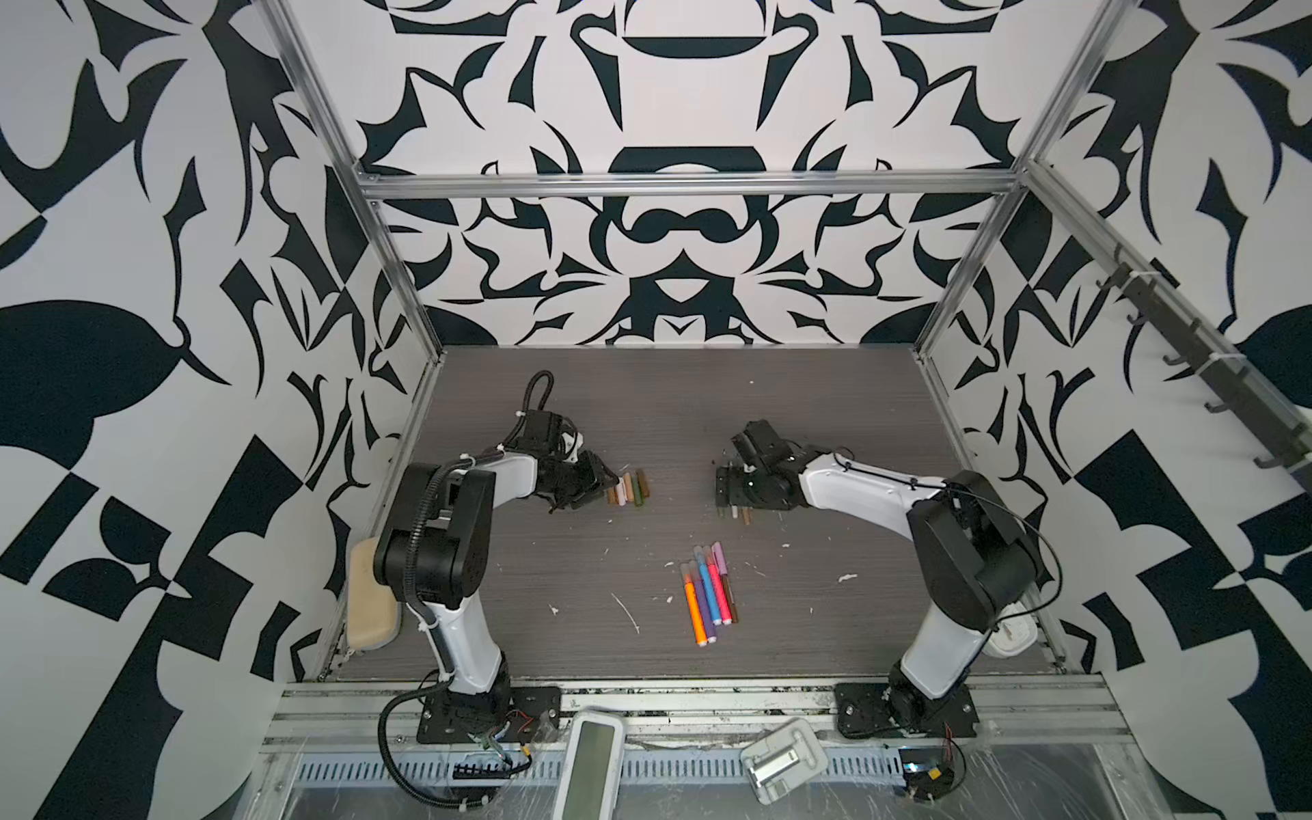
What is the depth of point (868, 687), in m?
0.767
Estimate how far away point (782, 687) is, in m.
0.787
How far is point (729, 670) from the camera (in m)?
0.791
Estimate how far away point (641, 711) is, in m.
0.762
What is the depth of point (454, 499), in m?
0.523
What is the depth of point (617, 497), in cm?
97.4
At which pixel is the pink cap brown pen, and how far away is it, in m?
(721, 561), 0.893 m
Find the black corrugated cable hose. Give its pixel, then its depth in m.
(442, 676), 0.619 m
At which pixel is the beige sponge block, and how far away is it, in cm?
(368, 628), 80.1 cm
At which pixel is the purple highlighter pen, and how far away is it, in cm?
(700, 598), 85.1 cm
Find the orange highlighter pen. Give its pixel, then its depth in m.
(695, 616), 0.836 m
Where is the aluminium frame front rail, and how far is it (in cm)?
(653, 714), 76.3 cm
